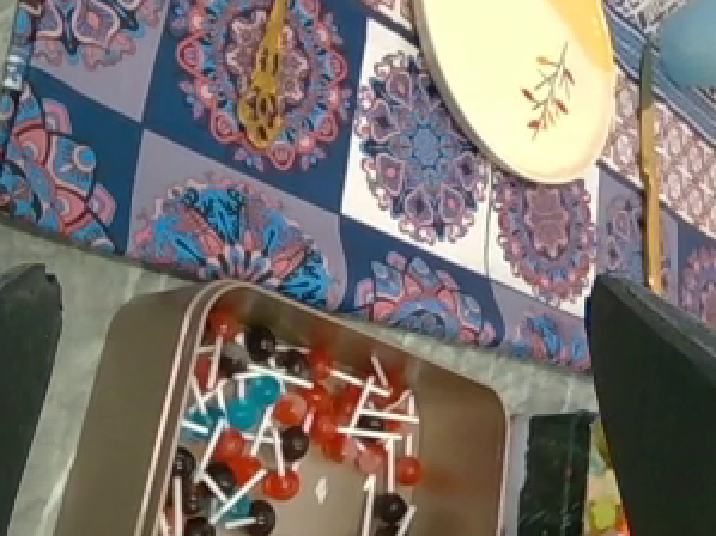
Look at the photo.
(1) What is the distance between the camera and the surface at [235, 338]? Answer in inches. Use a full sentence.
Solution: The estimated depth of the surface at [235, 338] from the camera is 15.7 in.
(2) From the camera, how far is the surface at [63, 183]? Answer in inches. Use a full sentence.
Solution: From the viewpoint of this photo, the surface at [63, 183] is 13.9 in away.
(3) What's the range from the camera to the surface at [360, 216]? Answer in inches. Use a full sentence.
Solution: The depth of the surface at [360, 216] is 18.7 in.
